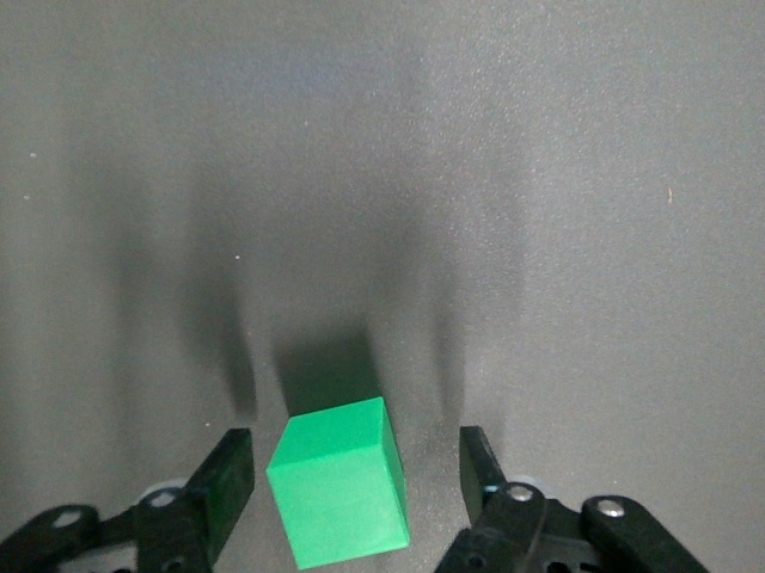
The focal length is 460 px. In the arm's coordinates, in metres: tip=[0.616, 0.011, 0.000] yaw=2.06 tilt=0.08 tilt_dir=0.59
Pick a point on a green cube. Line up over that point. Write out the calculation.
Green cube: pixel (336, 474)
Spot straight below the gripper: (357, 466)
Offset right in the image ≈ -0.004 m
Offset up in the image ≈ 0.016 m
Image right, in the arm's axes = (cos(yaw), sin(yaw)) = (cos(2.06), sin(2.06)) = (-0.470, 0.883)
Image up, in the arm's axes = (-sin(yaw), cos(yaw)) = (-0.883, -0.470)
Move = offset right * image right + offset up * image up = -0.004 * (-0.470, 0.883) + 0.016 * (-0.883, -0.470) = (-0.012, -0.011) m
Target = tip + move = (0.616, 0.011) + (-0.012, -0.011) = (0.604, 0.000) m
Length of the move = sqrt((-0.012)^2 + (-0.011)^2) = 0.016 m
Lined up to begin with (within 0.02 m)? 0.016 < 0.02, so yes
